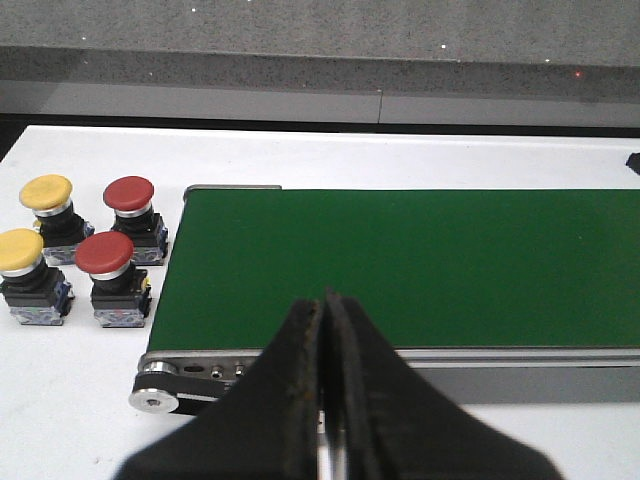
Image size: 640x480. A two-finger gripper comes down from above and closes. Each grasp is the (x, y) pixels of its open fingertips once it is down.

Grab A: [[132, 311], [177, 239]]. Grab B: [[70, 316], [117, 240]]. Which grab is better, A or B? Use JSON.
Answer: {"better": "B", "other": "slips"}

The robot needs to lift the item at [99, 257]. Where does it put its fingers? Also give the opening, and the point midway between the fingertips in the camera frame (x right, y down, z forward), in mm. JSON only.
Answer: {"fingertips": [[70, 294], [155, 262]], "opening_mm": 60, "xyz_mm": [-151, 44, 362]}

